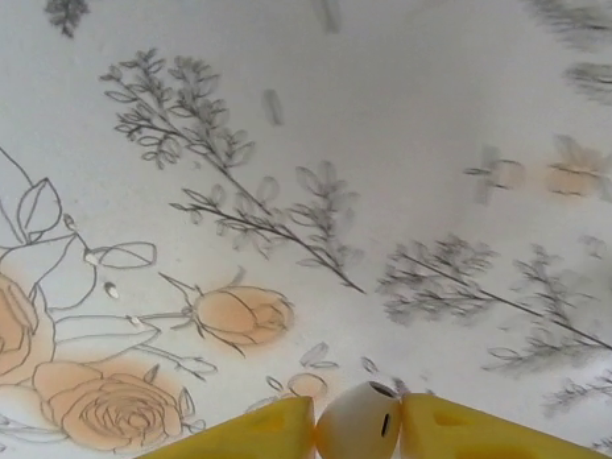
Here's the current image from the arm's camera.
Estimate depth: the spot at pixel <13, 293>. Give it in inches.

3.8 in.

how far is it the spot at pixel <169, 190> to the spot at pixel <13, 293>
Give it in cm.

Straight line: 3.6 cm.

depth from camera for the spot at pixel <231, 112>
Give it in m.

0.082 m.

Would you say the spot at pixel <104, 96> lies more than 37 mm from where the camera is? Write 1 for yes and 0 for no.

1

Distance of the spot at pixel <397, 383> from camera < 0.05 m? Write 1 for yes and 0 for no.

0

